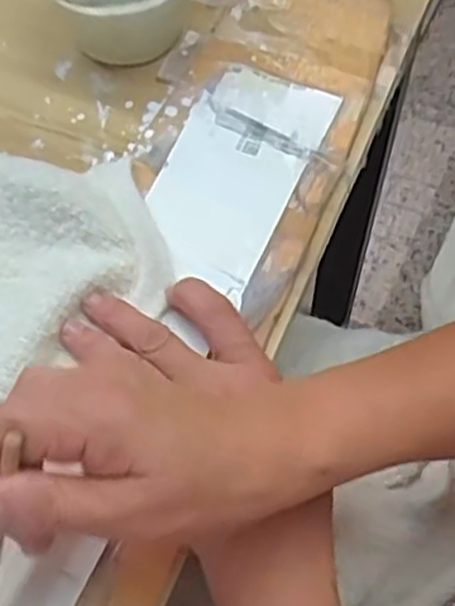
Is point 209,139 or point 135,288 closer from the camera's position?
point 135,288

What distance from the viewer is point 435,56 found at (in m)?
1.433

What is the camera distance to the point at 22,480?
0.886ft

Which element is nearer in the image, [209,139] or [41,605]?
[41,605]

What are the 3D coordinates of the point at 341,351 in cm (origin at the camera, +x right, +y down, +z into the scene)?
(7.7, 3.3, 54.9)

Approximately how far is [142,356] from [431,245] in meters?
0.956

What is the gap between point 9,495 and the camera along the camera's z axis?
0.268m

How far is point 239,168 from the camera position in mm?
469

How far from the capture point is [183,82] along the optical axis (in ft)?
1.656

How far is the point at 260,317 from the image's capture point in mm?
427

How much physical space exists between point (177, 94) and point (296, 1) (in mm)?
105

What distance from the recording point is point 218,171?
46.7cm

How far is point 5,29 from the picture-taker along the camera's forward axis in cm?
52.7

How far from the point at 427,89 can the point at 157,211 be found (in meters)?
1.054

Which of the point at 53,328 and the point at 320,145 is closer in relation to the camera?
the point at 53,328

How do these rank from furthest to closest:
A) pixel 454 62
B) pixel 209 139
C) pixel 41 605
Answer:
pixel 454 62 → pixel 209 139 → pixel 41 605

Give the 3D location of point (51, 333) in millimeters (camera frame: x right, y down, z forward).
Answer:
(-90, 16, 408)

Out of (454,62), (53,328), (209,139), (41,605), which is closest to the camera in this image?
(41,605)

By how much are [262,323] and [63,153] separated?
0.166 metres

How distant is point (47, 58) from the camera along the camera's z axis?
20.23 inches

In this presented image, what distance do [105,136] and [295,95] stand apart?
0.119 m

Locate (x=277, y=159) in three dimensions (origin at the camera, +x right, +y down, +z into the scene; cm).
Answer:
(2.9, -8.4, 47.1)

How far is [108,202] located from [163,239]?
3.8cm
